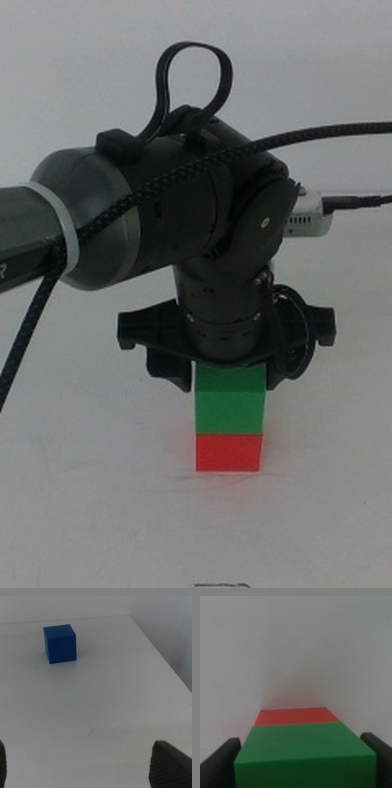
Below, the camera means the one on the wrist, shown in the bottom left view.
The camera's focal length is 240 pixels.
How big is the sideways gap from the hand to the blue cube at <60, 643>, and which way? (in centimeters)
Measured sideways from the fingers, the position of the blue cube at <60, 643> is 1.8 centimeters to the left.
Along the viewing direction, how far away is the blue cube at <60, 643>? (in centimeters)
From the look of it, the blue cube at <60, 643> is 42.5 centimeters from the camera.
